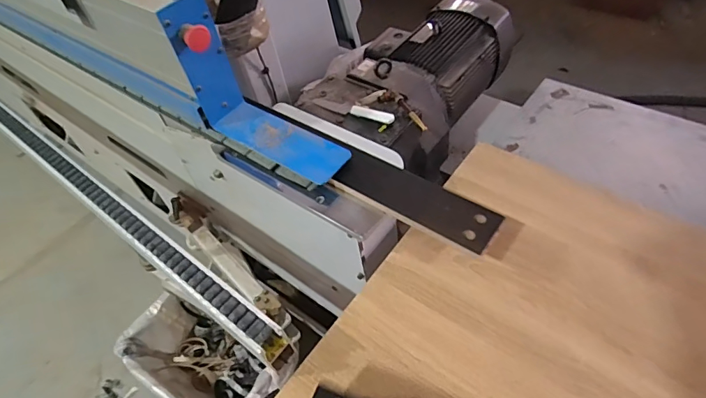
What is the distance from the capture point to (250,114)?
79.9 cm

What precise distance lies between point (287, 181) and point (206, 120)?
17.8 centimetres

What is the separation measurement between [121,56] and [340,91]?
406 mm

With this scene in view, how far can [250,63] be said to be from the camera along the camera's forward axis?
941mm

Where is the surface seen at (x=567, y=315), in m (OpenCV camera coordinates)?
(0.312, 0.169, 0.656)

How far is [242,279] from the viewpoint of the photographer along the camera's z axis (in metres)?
1.036

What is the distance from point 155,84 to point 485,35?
0.723 metres

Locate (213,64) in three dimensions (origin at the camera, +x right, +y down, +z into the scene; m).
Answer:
(-0.229, -0.220, 0.739)

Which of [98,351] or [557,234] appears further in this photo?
[98,351]

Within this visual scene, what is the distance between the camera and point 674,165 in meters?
0.822

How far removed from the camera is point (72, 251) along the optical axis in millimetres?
1554

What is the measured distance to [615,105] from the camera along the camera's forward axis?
92.7 cm

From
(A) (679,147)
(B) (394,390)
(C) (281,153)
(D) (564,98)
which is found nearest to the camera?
(B) (394,390)

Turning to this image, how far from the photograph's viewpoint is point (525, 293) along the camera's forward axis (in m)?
0.677

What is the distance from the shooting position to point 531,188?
81.2 cm

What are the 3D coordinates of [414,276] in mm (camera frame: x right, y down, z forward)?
(98, 124, 717)

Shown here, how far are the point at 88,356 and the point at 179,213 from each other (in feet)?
2.289

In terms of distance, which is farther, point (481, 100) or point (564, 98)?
point (481, 100)

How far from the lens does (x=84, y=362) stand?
143.5 cm

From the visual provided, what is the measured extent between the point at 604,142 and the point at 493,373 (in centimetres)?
55.0

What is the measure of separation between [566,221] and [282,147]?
490 millimetres

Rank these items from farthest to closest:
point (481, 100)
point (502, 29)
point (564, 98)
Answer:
point (481, 100), point (502, 29), point (564, 98)

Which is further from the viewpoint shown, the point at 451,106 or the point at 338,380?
the point at 451,106
